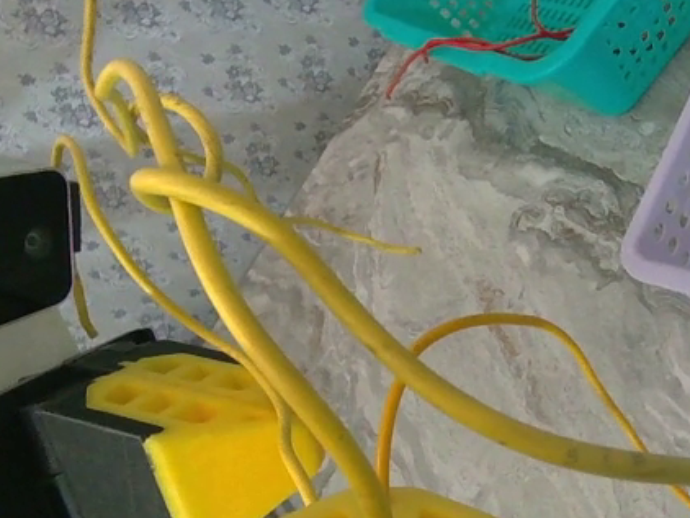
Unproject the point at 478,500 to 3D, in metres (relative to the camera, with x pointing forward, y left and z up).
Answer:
(0.387, -0.083, -0.150)

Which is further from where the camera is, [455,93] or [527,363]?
[455,93]

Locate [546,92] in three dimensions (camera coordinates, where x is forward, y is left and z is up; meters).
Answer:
(0.497, -0.159, 0.131)

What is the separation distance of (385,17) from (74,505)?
17.45 inches

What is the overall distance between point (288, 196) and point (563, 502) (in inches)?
20.37

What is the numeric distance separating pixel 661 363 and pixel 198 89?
532 mm

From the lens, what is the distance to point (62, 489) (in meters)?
0.169

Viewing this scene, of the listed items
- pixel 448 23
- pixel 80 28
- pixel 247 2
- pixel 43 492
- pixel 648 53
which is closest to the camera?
pixel 43 492

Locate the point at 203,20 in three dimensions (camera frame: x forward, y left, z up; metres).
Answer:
(0.666, 0.144, 0.244)

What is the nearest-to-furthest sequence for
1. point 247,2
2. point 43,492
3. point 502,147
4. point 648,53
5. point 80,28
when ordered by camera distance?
point 43,492 < point 648,53 < point 502,147 < point 80,28 < point 247,2

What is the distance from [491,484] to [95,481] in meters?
0.287

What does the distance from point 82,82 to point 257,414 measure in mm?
569

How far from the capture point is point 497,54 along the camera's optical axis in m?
0.388

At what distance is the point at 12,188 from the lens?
175 mm

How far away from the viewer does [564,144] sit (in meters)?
0.461

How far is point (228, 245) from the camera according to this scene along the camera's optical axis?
762 mm

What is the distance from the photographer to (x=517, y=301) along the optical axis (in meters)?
0.431

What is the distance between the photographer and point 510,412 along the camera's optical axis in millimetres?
398

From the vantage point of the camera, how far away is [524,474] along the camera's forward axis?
37.3 centimetres

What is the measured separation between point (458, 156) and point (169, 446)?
0.440m

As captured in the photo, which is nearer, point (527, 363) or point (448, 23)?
point (527, 363)

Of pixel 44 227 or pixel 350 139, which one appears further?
pixel 350 139

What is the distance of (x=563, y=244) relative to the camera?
424mm
